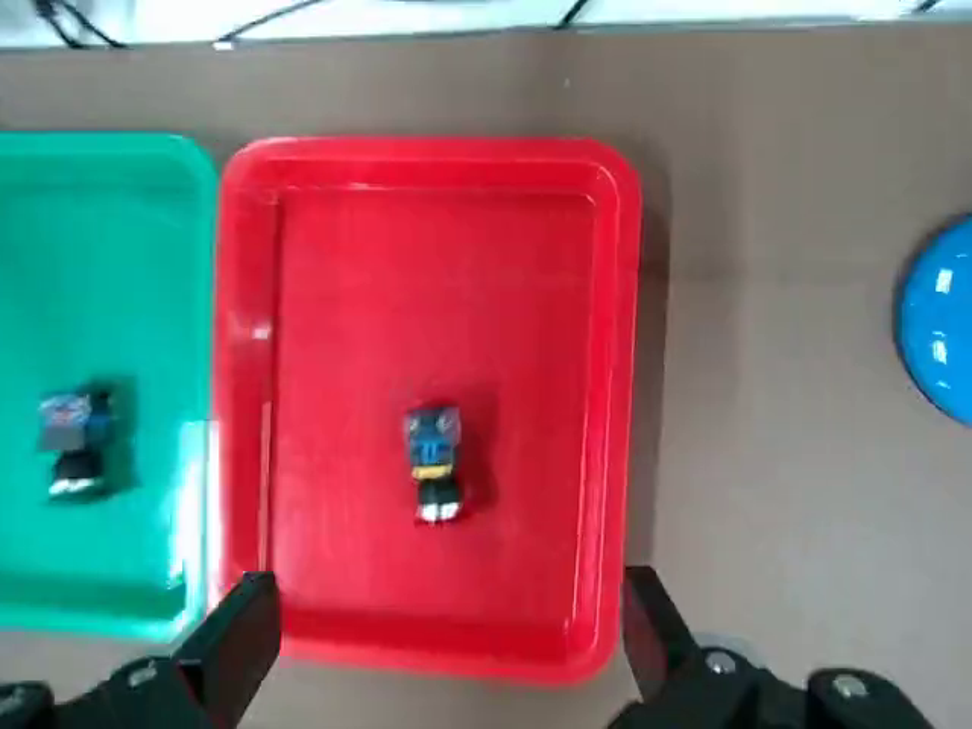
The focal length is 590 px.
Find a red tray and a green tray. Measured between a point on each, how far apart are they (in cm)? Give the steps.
Red tray: at (400, 274), depth ≈ 39.0 cm
Green tray: at (107, 213), depth ≈ 41.0 cm
Gap in the image plane ≈ 21.5 cm
Depth gap = 41.0 - 39.0 = 2.0 cm
Straight-line distance = sqrt(gap in the image plane^2 + depth gap^2) = sqrt(21.5^2 + 2.0^2) = 21.6 cm
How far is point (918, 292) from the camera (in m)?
0.35
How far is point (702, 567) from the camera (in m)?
0.38
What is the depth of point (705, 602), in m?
0.38
